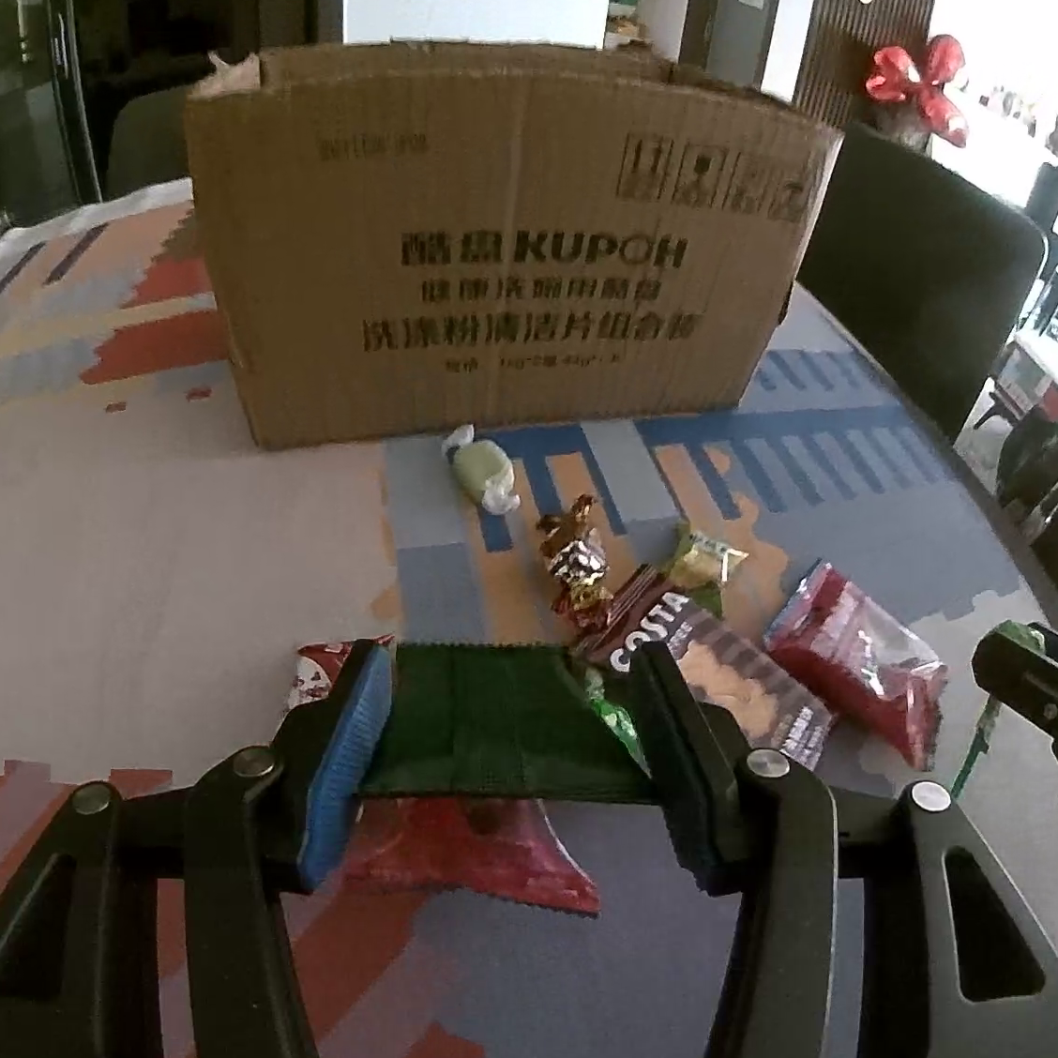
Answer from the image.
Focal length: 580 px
(1) Estimate the true distance between the dark green packet at pixel (498, 715) and the open cardboard box at pixel (507, 246).
A) 0.07 meters B) 0.15 meters C) 0.21 meters D) 0.10 meters
Solution: B
(2) Could you work out the distance between the red bag at pixel (859, 668) and the Costa packet at pixel (714, 672)?
A) 0.11 meters B) 0.02 meters C) 0.03 meters D) 0.06 meters
Solution: D
(3) How far would I have to move to get from the pale green sweet at pixel (484, 471) to the gold-brown sweet at pixel (578, 569) in a straight line? I need it in meters. A rough figure will do.
Solution: 0.06 meters
(4) If you measured from the camera, would the red packet at pixel (479, 851) or the Costa packet at pixel (714, 672) be closer?
A) the red packet B) the Costa packet
Solution: A
(5) Find the distance between the dark green packet at pixel (498, 715) and the camera.
A) 0.22 meters B) 0.02 meters C) 0.10 meters D) 0.05 meters
Solution: C
(6) What's the pale green sweet at pixel (484, 471)'s width?
A) 0.02 meters B) 0.04 meters
Solution: A
